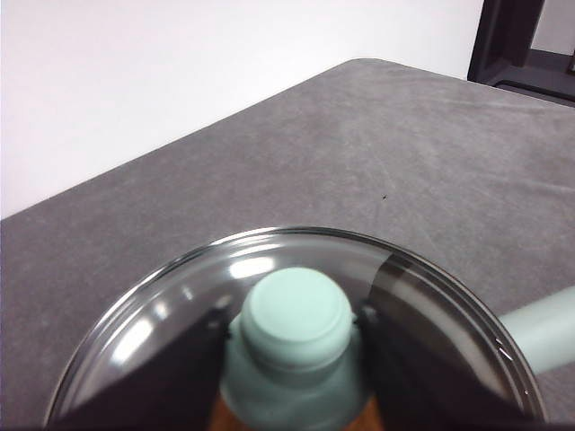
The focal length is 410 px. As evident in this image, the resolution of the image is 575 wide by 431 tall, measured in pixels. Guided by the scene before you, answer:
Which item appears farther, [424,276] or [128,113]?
[128,113]

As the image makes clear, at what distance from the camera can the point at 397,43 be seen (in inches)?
35.40

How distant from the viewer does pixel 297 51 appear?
676 millimetres

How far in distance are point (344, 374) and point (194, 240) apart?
1.040 ft

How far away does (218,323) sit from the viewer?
10.4cm

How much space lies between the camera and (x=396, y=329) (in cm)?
9.8

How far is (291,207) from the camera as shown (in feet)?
1.45

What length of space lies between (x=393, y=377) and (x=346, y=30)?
76.2cm

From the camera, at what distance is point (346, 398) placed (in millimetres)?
108

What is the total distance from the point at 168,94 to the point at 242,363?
48.7cm

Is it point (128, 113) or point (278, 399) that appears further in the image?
point (128, 113)

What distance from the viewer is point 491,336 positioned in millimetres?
155

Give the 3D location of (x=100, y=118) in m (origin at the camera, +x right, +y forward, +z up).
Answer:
(-0.224, 0.473, 0.112)

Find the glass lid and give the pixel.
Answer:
(422, 296)

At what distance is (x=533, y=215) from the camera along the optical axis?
42.6cm

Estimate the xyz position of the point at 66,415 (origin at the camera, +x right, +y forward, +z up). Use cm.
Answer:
(-4.0, 7.1, -3.5)

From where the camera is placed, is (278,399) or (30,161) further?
(30,161)
